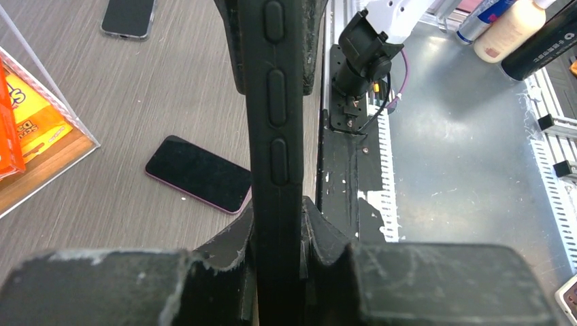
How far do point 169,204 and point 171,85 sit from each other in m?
0.200

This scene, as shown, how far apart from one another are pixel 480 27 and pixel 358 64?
1.363ft

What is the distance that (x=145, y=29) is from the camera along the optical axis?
499 mm

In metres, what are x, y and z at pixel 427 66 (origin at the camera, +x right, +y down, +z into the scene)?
(0.305, -0.214, 0.640)

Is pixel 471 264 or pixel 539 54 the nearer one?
pixel 471 264

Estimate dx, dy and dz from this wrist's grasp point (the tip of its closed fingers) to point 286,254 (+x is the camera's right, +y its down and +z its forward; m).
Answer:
(0.003, 0.004, -0.077)

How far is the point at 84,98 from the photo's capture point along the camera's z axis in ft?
1.421

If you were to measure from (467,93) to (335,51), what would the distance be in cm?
31.1

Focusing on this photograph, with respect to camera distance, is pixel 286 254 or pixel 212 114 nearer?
pixel 286 254

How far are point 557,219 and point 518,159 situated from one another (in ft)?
0.416

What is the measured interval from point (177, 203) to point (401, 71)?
1.668ft

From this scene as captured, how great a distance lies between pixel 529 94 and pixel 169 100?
0.789m

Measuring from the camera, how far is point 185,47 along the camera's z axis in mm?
513

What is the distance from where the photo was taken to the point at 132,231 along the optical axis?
0.377 metres

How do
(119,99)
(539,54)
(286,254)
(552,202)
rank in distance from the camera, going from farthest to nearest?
(539,54) > (552,202) > (119,99) > (286,254)

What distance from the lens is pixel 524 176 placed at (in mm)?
576

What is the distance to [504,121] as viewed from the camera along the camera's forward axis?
2.059 feet

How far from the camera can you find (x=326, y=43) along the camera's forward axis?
596 mm

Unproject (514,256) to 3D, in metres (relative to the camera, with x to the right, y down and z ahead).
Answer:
(0.027, 0.011, 0.035)

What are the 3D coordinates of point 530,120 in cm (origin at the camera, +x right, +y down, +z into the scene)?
(53.9, -9.6, 64.8)

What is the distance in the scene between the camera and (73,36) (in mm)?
469

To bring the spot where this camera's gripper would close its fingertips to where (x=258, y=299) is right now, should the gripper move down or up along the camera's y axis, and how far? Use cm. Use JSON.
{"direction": "down", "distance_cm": 1.8}

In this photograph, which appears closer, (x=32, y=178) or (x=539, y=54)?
(x=32, y=178)

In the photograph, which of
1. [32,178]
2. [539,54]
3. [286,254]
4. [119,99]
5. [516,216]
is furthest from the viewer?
[539,54]

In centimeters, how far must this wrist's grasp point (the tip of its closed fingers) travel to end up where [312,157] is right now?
33.8

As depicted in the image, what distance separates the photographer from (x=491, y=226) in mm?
508

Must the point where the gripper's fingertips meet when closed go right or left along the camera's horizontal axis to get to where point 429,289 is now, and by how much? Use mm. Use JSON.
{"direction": "right", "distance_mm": 18}
